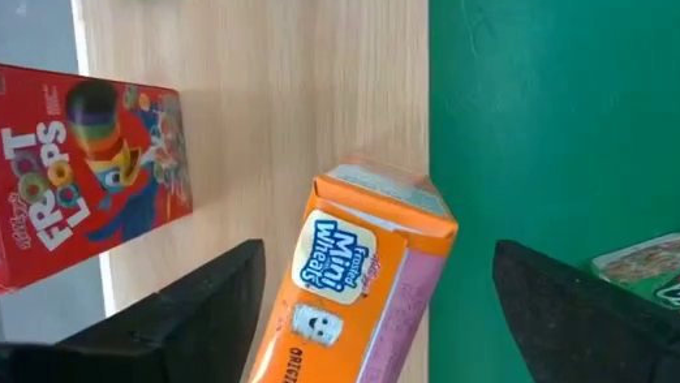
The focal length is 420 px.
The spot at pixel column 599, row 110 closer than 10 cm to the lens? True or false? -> False.
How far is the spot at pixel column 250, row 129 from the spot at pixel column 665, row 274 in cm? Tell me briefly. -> They're about 23.4 cm apart.
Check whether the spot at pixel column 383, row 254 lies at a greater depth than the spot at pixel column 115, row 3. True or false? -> False.
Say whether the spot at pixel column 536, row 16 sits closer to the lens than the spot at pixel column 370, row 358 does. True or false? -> False.
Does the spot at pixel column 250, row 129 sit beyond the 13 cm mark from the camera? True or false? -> True.
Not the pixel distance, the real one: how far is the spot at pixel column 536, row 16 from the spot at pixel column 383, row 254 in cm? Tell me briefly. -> Just about 21.2 cm.
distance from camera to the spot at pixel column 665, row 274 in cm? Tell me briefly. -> 21.8 cm, roughly.
